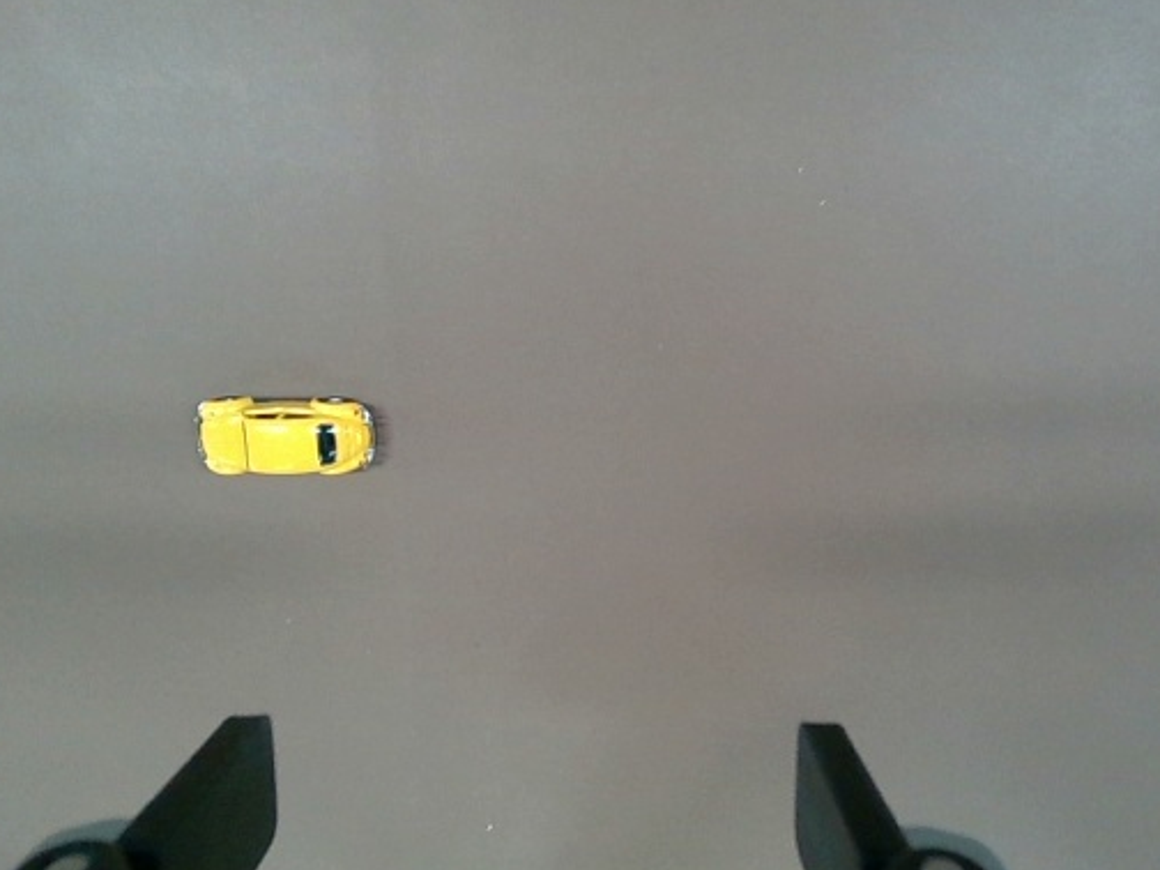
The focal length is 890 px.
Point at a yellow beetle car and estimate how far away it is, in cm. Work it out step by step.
Pixel: (245, 436)
Edges: (199, 436), (376, 436)
Size in the image = 376 - 199 = 177 px
Real size ~ 10.7 cm
Distance = focal length * real size / size in the image = 890 * 10.7 / 177 = 53.8 cm
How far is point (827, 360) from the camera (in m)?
0.54
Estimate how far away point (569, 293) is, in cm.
54.0
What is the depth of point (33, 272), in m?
0.55
